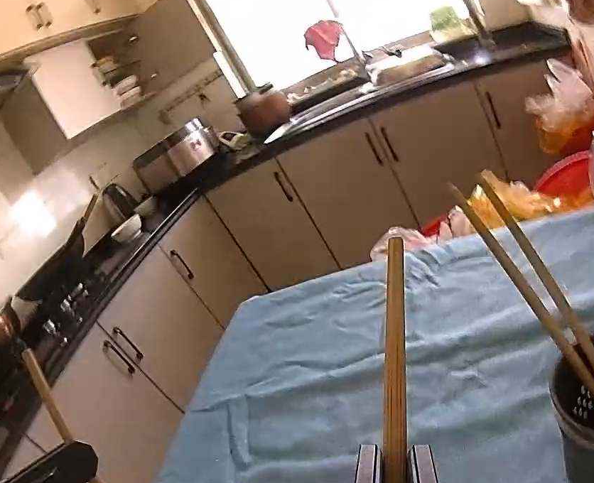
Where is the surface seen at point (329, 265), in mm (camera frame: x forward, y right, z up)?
(1790, 132, -98)

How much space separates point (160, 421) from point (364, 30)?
176.5 cm

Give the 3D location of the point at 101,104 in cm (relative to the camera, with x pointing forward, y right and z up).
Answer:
(172.8, -86.7, 63.4)

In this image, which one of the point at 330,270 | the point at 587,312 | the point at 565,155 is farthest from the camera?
the point at 330,270

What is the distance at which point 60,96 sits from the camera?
1.515 metres

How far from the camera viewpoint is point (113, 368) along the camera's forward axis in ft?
3.733

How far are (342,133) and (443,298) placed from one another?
1099mm

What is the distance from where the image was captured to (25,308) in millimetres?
1358

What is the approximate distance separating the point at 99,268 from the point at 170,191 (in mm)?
455

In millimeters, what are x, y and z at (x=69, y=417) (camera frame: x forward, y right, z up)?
(955, -609, -401)

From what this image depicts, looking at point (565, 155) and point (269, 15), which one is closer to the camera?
point (565, 155)

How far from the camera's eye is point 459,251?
0.541 metres

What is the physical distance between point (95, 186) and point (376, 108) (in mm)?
1344

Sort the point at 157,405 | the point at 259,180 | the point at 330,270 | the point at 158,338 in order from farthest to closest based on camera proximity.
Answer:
the point at 330,270 → the point at 259,180 → the point at 158,338 → the point at 157,405

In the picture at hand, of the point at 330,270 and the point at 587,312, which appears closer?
the point at 587,312

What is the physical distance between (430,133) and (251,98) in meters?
0.833

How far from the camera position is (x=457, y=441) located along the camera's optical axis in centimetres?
31.3

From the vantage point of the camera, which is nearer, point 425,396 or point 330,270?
point 425,396

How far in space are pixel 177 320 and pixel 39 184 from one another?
95.2cm

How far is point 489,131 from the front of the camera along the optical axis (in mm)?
1320

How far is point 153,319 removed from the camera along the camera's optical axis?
52.60 inches

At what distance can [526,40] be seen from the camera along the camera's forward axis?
131.7 centimetres

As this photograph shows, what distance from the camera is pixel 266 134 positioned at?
6.280 ft
